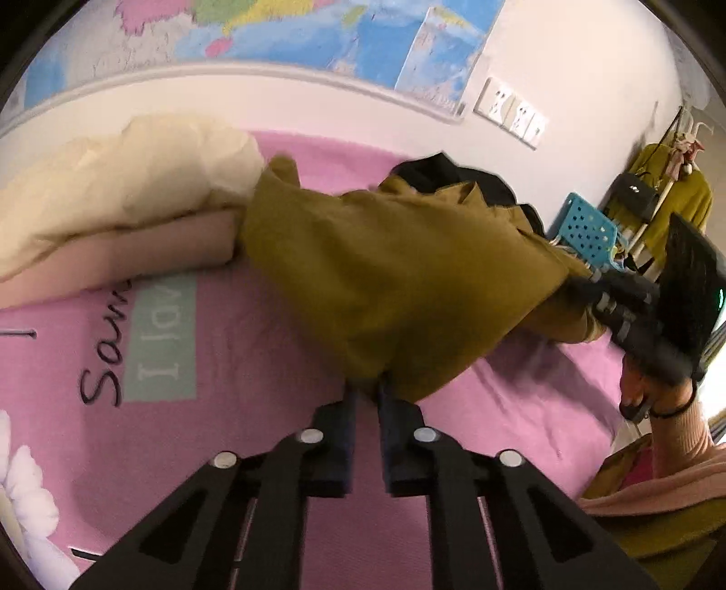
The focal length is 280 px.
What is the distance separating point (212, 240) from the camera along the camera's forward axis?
16.6cm

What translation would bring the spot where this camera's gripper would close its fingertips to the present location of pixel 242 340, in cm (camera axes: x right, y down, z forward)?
(-6.9, -1.8, 1.9)

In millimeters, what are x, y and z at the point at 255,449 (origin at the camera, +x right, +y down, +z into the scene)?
(-49, 64, 111)

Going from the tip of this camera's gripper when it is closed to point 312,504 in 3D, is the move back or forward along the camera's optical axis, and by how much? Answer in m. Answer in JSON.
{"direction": "back", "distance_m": 0.029}

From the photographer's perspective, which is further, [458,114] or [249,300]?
[458,114]

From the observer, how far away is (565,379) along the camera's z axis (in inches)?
9.05

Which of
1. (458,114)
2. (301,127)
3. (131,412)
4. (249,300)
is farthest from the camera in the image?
(458,114)

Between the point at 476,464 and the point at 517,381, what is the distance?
173 millimetres

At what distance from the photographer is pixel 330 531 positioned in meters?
0.094

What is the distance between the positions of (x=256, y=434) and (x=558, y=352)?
309 millimetres

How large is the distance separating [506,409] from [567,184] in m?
0.864

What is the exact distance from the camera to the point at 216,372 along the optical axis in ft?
0.428

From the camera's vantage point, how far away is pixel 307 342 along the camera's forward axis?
163 millimetres

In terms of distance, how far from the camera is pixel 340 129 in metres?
0.365

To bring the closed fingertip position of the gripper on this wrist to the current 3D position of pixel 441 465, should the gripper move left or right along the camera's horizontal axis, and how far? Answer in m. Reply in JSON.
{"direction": "right", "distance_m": 0.021}

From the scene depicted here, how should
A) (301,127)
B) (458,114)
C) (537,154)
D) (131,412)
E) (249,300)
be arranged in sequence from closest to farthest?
(131,412) < (249,300) < (301,127) < (458,114) < (537,154)

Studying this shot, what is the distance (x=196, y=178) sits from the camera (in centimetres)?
15.5

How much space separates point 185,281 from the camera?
16.3 centimetres

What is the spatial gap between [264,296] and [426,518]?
0.164 meters

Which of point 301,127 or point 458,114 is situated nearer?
point 301,127

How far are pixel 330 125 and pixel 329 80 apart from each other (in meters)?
0.075

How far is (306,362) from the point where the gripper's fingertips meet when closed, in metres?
0.039

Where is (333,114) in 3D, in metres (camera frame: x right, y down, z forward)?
(-0.042, -0.294, 0.341)

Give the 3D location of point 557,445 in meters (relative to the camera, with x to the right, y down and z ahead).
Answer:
(0.163, 0.112, 0.170)

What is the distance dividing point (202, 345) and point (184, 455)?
6.3 centimetres

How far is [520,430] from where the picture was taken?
172mm

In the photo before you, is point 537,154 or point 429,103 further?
point 537,154
